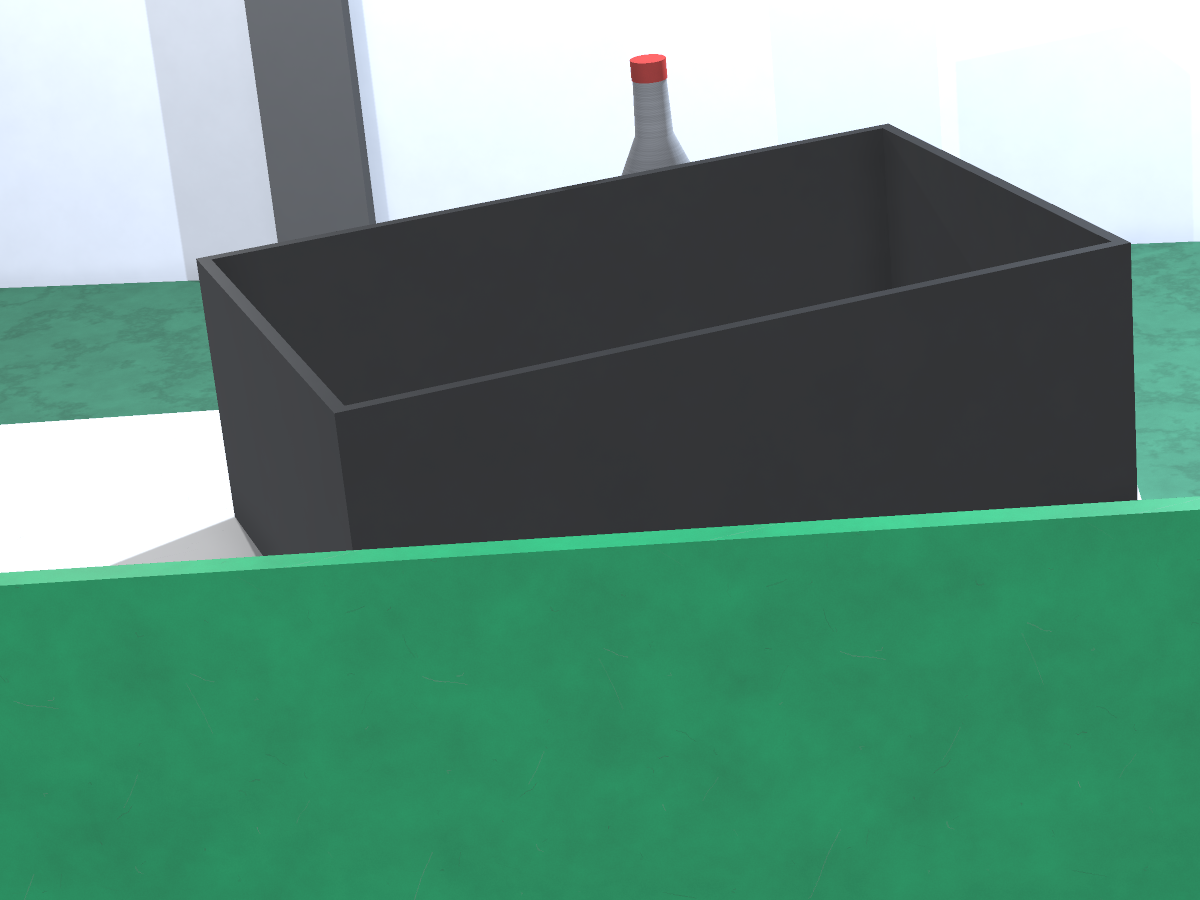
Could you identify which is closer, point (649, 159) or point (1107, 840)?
point (1107, 840)

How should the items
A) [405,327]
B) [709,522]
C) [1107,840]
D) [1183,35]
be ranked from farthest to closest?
1. [1183,35]
2. [405,327]
3. [709,522]
4. [1107,840]

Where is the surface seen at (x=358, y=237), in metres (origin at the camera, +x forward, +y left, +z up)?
(2.314, 0.192, 0.169)

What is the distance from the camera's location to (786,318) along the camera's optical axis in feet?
6.65

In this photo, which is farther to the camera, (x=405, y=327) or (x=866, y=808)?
(x=405, y=327)

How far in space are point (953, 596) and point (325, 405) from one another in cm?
45.8

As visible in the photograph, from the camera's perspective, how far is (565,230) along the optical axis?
2375 millimetres

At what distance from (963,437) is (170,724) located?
63.3 centimetres

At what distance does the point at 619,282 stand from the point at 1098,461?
45.6 centimetres

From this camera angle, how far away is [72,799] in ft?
6.02

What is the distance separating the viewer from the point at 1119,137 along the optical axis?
462.9cm

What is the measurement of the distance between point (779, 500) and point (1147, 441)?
1.94m

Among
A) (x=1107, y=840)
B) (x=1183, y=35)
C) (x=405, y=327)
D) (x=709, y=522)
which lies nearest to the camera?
(x=1107, y=840)

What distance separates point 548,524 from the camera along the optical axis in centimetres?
201.2

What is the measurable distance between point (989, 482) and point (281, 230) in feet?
9.31

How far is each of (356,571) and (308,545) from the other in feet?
1.12

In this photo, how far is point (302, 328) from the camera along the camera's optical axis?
2.32 m

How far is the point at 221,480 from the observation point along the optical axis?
2440 millimetres

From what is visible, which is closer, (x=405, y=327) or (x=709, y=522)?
(x=709, y=522)

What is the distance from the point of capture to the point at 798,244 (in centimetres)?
245.5

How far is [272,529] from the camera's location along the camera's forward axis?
2.22 m

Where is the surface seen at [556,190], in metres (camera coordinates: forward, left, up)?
(2.365, 0.035, 0.210)

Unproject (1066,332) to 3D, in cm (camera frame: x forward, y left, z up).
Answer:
(211.2, -33.8, 8.5)
